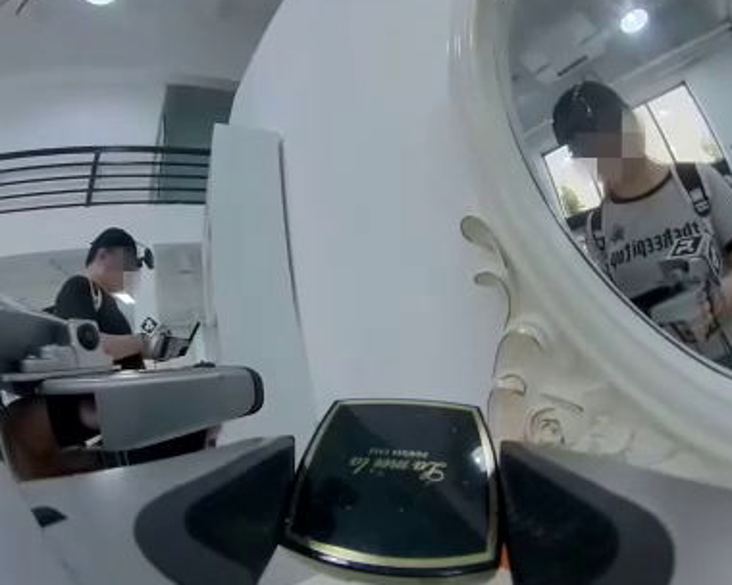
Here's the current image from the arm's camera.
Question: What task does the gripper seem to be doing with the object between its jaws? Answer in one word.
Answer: Grasping

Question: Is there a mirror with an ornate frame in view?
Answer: Yes, on the right.

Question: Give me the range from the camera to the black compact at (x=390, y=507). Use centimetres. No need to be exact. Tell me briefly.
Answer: Depth: 9 cm.

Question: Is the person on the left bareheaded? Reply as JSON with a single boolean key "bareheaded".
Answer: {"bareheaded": false}

